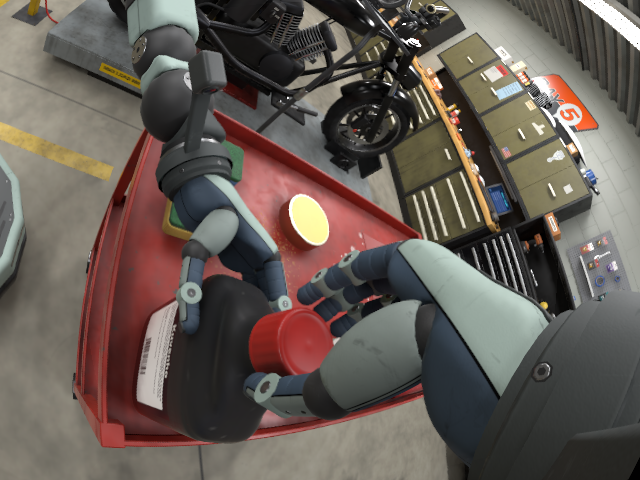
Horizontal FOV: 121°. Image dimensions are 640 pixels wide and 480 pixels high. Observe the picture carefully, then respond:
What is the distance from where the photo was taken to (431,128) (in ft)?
10.67

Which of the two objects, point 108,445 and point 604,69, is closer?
point 108,445

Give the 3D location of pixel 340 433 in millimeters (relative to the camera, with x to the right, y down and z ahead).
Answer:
(116, 1094, 1477)

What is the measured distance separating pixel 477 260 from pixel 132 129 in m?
2.82

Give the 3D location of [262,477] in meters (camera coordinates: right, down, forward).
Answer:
(-0.255, 1.055, 1.046)

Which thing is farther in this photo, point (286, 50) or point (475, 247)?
point (475, 247)

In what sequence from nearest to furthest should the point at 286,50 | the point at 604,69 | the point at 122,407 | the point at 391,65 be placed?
the point at 122,407
the point at 286,50
the point at 391,65
the point at 604,69

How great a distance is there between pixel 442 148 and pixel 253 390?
3.45 m

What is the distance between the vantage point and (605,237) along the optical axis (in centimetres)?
208.8

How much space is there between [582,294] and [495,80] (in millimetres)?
2754

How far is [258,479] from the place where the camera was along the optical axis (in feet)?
3.37

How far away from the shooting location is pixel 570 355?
0.04 m

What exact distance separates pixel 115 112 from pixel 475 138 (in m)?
3.92

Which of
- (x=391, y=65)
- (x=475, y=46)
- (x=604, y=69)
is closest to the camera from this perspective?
(x=391, y=65)

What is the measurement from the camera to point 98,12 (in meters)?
0.98

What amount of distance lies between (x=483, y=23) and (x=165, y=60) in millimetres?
5820

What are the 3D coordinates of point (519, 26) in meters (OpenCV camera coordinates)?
(3.178, -3.400, 3.247)

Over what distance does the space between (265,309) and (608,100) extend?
14.550 ft

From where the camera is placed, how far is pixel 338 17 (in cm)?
117.8

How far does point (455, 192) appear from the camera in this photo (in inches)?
112.13

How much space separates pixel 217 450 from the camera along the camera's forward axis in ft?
3.20

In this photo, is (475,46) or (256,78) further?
(475,46)

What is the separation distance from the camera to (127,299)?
0.27 metres
